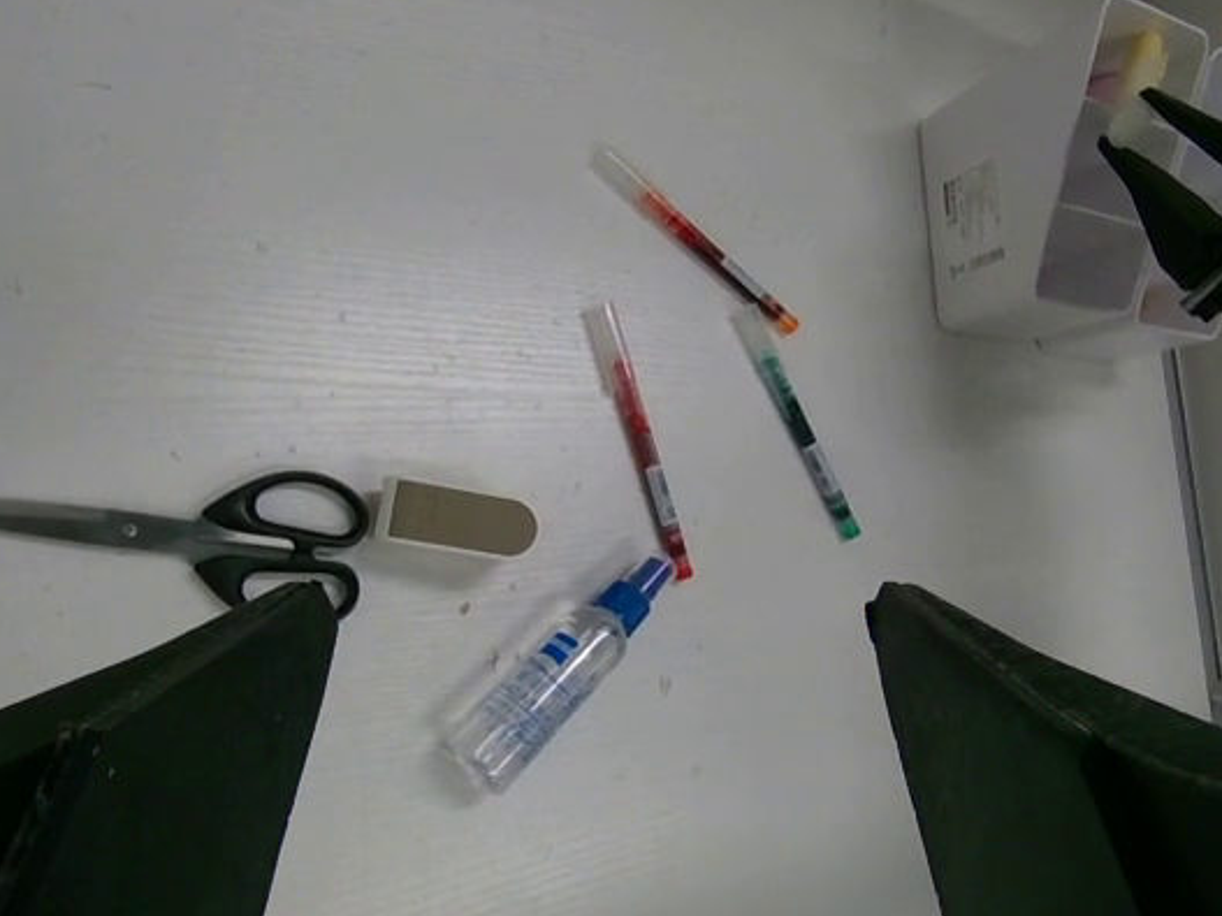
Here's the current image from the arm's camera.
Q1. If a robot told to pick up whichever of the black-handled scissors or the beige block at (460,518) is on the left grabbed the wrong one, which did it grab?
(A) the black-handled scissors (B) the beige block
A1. B

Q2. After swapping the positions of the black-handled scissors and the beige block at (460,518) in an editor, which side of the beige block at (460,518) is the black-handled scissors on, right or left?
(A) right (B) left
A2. A

